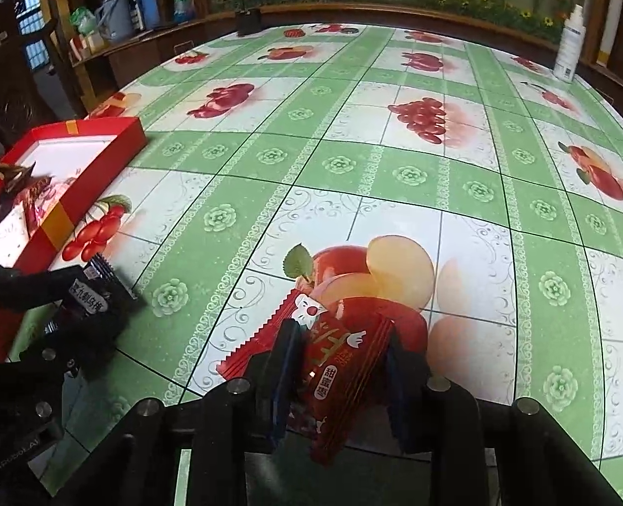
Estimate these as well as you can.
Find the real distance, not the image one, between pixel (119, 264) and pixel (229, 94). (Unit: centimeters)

Around 23.6 centimeters, point to point.

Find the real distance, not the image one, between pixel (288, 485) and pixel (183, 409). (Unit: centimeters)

Around 6.0 centimeters, point to point.

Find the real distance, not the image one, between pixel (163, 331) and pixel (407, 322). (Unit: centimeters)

Around 11.8 centimeters, point to point.

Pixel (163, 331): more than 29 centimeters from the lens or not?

No

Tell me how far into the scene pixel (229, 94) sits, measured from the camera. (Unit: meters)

I'd say 0.309 meters.

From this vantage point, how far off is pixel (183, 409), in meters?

It's 0.067 meters away.

